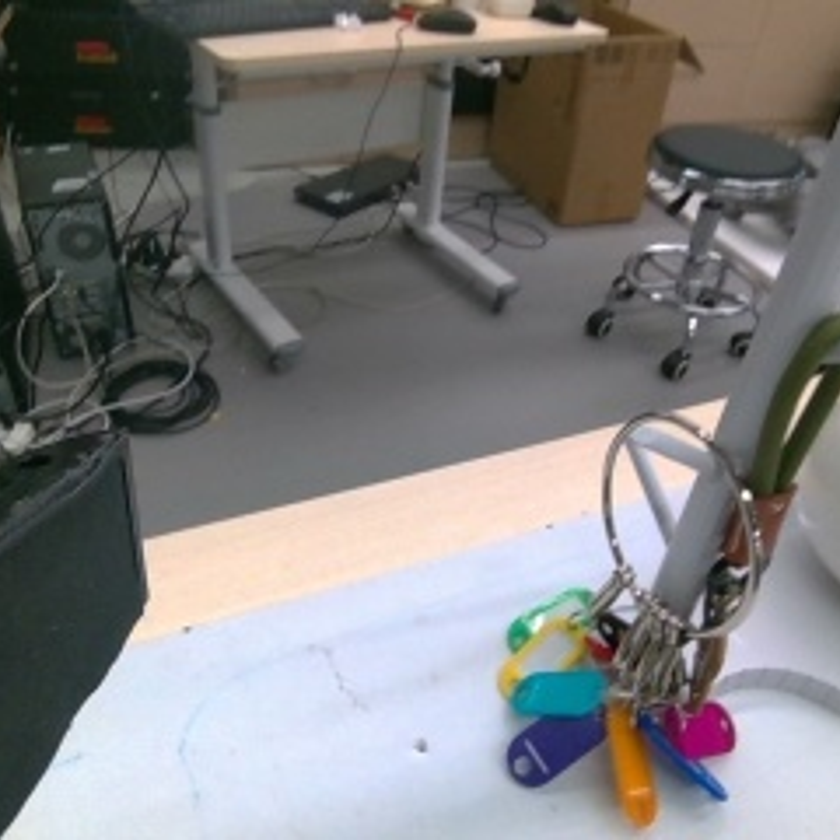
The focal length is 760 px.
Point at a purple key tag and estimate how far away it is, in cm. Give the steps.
Location: (554, 743)
Edge pixels: (511, 774), (589, 716)
Span in the image = sqrt((589 - 511)^2 + (774 - 716)^2) = 97 px
True span: about 4.1 cm
Distance from the camera = focal length * true span / span in the image = 760 * 4.1 / 97 = 32.1 cm
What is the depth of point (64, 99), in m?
2.352
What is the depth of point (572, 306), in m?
1.914
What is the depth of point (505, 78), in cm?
238.9
